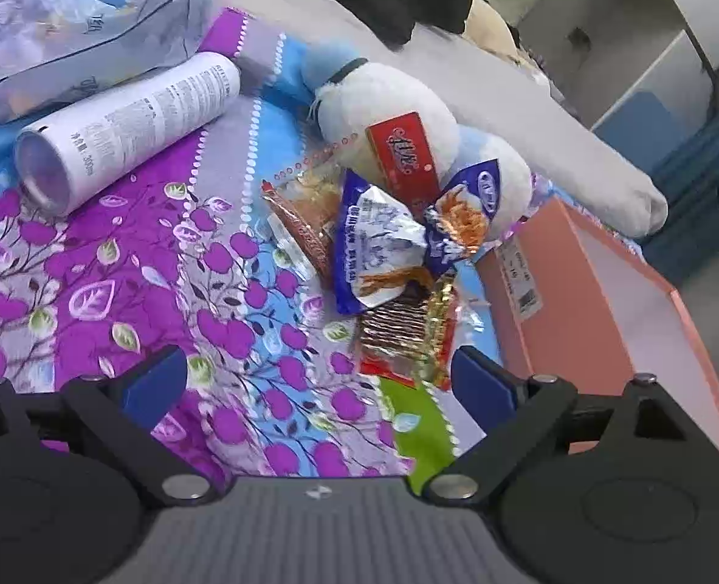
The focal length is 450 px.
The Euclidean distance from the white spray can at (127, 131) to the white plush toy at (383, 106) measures 0.216 m.
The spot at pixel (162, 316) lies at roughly 0.221 m from the camera.
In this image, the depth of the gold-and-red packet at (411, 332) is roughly 0.346 m.
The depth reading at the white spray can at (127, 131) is 0.240 m.
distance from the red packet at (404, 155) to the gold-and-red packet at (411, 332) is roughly 0.148 m
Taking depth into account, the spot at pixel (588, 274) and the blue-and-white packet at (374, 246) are 0.186 m apart.
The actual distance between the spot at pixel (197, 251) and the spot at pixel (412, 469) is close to 0.199 m.
